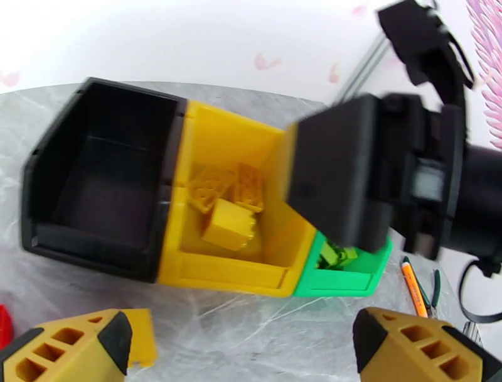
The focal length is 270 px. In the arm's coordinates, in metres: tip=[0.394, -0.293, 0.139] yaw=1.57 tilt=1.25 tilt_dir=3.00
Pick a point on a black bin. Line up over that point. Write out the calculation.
Black bin: pixel (100, 169)
Where the gripper would land: (179, 357)
Offset right in the image ≈ -0.116 m
Offset up in the image ≈ 0.168 m
Image right, in the arm's axes = (cos(yaw), sin(yaw)) = (cos(1.57), sin(1.57)) = (0.001, 1.000)
Image up, in the arm's axes = (-sin(yaw), cos(yaw)) = (-1.000, 0.001)
Move = offset right * image right + offset up * image up = -0.116 * (0.001, 1.000) + 0.168 * (-1.000, 0.001) = (-0.168, -0.116) m
Goal = tip + move = (0.394, -0.293) + (-0.168, -0.116) = (0.226, -0.409) m
Distance to move = sqrt((-0.168)^2 + (-0.116)^2) = 0.204 m
Already lined up (within 0.02 m)? 0.204 >= 0.02, so no
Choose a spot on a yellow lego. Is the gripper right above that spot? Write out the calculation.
Yellow lego: pixel (231, 223)
Where the gripper would land: (179, 357)
Offset right in the image ≈ 0.027 m
Offset up in the image ≈ 0.121 m
Image right, in the arm's axes = (cos(yaw), sin(yaw)) = (cos(1.57), sin(1.57)) = (0.001, 1.000)
Image up, in the arm's axes = (-sin(yaw), cos(yaw)) = (-1.000, 0.001)
Move = offset right * image right + offset up * image up = 0.027 * (0.001, 1.000) + 0.121 * (-1.000, 0.001) = (-0.121, 0.027) m
Goal = tip + move = (0.394, -0.293) + (-0.121, 0.027) = (0.273, -0.266) m
Distance to move = sqrt((-0.121)^2 + 0.027^2) = 0.124 m
Lined up (within 0.02 m)? 0.124 >= 0.02, so no
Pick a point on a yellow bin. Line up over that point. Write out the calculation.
Yellow bin: pixel (220, 138)
Where the gripper would land: (179, 357)
Offset right in the image ≈ 0.005 m
Offset up in the image ≈ 0.223 m
Image right, in the arm's axes = (cos(yaw), sin(yaw)) = (cos(1.57), sin(1.57)) = (0.001, 1.000)
Image up, in the arm's axes = (-sin(yaw), cos(yaw)) = (-1.000, 0.001)
Move = offset right * image right + offset up * image up = 0.005 * (0.001, 1.000) + 0.223 * (-1.000, 0.001) = (-0.223, 0.005) m
Goal = tip + move = (0.394, -0.293) + (-0.223, 0.005) = (0.171, -0.288) m
Distance to move = sqrt((-0.223)^2 + 0.005^2) = 0.223 m
Already lined up (within 0.02 m)? 0.223 >= 0.02, so no
